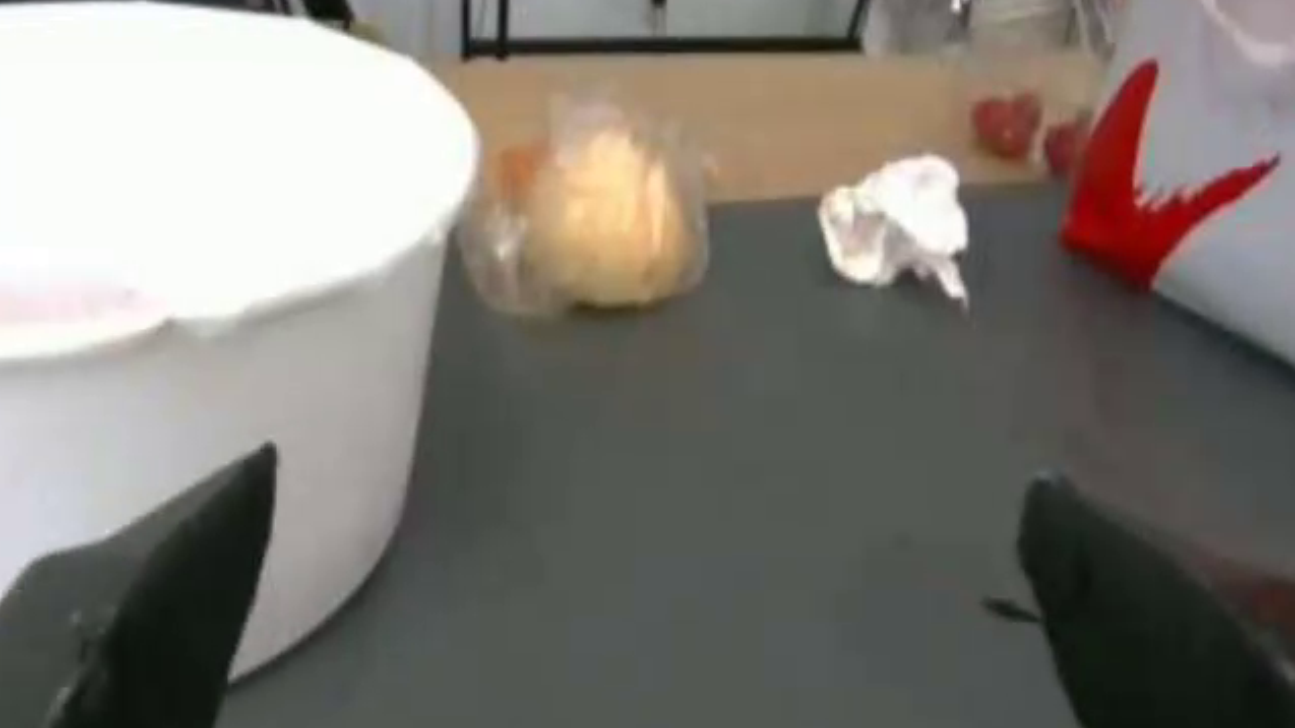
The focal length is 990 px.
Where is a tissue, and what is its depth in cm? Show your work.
Pixel: (891, 226)
Edges: (824, 234), (967, 231)
Span in the image = √((967 − 824)² + (234 − 231)²) = 143 px
True span ≈ 6.6 cm
Depth = focal length × true span ÷ span in the image = 990 × 6.6 ÷ 143 = 45.7 cm
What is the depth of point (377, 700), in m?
0.266
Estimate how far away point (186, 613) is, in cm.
10.4
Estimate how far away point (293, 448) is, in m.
0.236
